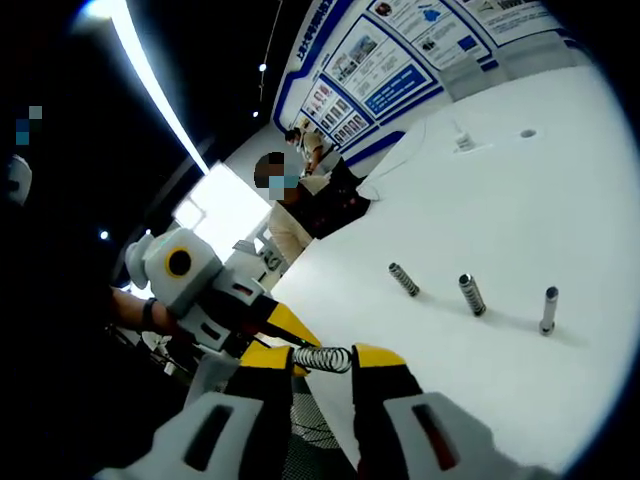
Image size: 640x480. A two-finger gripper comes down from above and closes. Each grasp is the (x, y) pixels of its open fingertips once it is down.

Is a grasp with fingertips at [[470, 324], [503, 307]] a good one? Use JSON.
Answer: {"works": false, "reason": "misses"}

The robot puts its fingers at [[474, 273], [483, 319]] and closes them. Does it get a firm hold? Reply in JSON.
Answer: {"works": true}

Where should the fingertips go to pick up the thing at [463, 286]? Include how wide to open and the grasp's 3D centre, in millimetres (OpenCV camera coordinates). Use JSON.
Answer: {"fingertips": [[457, 304], [490, 292]], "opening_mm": 36, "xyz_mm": [140, 48, 156]}

